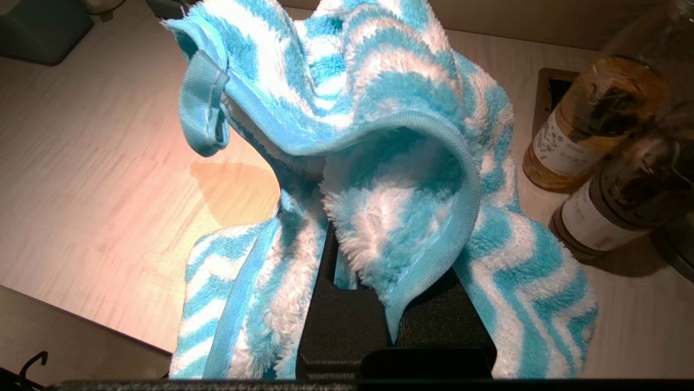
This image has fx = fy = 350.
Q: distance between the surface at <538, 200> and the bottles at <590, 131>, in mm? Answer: 111
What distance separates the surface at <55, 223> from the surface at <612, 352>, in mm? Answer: 627
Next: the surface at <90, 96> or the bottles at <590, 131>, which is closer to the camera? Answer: bottles at <590, 131>
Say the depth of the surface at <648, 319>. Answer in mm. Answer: 334
